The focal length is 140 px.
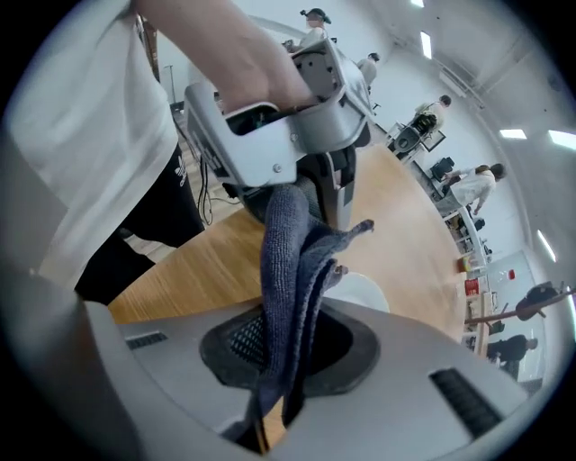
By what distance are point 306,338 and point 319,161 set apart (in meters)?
0.129

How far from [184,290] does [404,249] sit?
0.369m

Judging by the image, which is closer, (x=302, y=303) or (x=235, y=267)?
(x=302, y=303)

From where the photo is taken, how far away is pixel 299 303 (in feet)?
0.228

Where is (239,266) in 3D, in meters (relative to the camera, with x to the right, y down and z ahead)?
(-0.053, 0.039, 0.138)

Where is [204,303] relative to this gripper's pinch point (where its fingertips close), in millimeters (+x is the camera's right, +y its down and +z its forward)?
(-78, 21, 8)

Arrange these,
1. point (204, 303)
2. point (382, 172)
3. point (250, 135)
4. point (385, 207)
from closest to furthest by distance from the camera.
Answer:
point (250, 135) → point (204, 303) → point (385, 207) → point (382, 172)

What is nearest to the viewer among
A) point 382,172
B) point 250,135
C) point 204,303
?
point 250,135

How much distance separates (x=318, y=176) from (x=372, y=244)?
161 mm

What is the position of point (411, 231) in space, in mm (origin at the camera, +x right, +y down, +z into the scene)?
(299, 4, 271)

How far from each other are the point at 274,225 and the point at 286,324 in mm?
55

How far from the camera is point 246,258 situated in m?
0.143

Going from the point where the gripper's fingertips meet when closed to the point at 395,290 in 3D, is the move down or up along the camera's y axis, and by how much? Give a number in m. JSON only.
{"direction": "down", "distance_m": 0.051}

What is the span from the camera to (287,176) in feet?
0.295

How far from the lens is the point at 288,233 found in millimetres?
73

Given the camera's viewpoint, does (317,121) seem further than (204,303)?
No

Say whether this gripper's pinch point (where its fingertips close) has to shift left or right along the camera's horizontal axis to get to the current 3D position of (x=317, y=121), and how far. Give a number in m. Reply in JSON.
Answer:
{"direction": "right", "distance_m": 0.024}

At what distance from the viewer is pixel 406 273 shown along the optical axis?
0.701 feet

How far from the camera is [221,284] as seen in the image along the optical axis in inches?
4.97

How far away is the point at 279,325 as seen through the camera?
66 millimetres

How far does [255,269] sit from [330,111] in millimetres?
152

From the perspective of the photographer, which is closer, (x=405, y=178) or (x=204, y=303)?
(x=204, y=303)

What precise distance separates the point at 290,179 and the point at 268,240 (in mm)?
47

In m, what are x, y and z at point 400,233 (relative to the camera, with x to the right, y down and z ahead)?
(0.242, 0.007, 0.251)

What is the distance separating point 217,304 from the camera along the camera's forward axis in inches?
4.63

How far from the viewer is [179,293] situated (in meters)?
0.110

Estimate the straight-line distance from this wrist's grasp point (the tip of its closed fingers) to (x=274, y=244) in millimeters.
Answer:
57
